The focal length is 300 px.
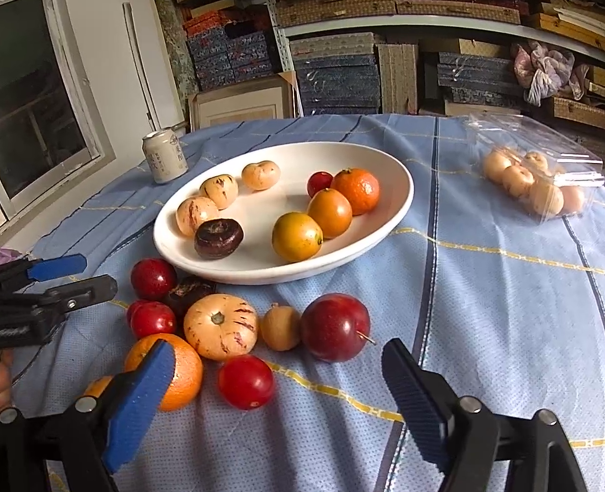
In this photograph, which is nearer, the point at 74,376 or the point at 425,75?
the point at 74,376

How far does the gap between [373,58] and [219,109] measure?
82.1 centimetres

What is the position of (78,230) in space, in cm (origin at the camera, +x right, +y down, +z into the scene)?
(-38.4, -3.3, 41.6)

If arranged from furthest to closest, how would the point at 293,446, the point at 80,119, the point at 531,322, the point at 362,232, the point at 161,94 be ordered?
the point at 161,94 → the point at 80,119 → the point at 362,232 → the point at 531,322 → the point at 293,446

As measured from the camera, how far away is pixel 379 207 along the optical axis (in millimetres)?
268

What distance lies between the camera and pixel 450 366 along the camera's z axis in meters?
0.150

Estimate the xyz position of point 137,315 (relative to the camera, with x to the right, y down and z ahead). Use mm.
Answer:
(-104, 43, 167)

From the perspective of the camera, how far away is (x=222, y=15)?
129.1cm

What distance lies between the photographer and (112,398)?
0.064 meters

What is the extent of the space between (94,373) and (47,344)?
9.6cm

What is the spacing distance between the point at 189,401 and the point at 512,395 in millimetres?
186

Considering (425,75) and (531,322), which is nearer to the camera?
(531,322)

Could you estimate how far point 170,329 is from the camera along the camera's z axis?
17.3 cm

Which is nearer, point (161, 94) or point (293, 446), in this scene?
point (293, 446)

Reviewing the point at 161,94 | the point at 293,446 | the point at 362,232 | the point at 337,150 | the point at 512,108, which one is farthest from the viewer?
the point at 161,94

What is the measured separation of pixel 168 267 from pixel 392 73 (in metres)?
1.301

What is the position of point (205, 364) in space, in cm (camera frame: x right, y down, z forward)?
(-6.1, 7.5, 17.4)

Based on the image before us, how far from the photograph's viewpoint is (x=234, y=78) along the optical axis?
4.786ft

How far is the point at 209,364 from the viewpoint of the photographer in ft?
0.571

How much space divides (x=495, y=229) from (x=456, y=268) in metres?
0.079

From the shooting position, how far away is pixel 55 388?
16.4 centimetres

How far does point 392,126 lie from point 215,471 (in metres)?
0.583

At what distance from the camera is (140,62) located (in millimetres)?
1209
